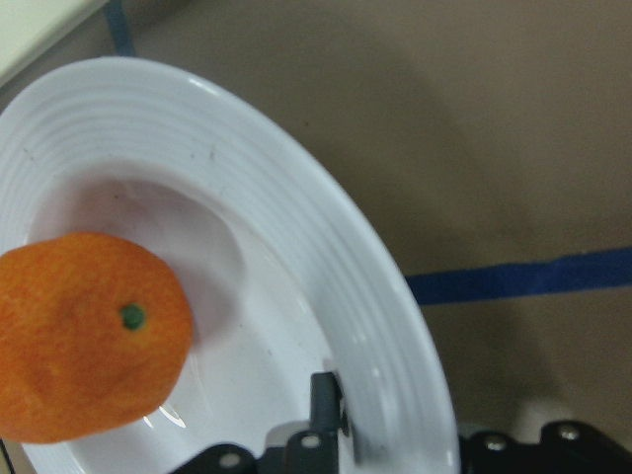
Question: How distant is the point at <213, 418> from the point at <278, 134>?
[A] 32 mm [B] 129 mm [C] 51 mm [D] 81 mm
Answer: B

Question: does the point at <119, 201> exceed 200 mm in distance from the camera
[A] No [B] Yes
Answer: A

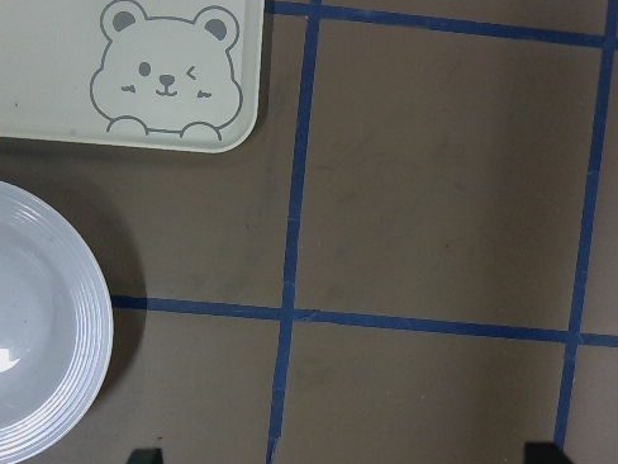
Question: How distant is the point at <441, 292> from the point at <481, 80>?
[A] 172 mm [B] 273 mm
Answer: A

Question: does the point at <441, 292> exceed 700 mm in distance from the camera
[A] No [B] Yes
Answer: A

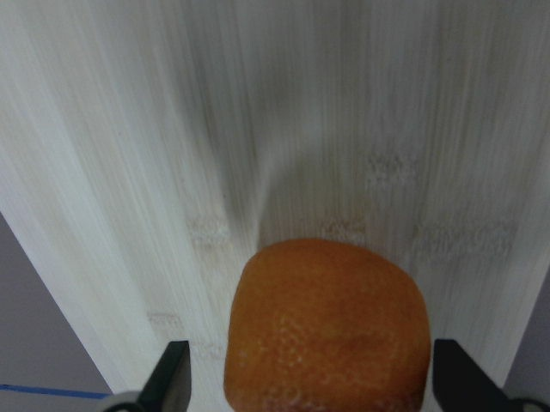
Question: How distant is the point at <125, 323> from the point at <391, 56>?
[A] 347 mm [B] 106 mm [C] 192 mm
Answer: C

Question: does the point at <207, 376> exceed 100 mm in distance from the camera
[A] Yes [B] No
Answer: A

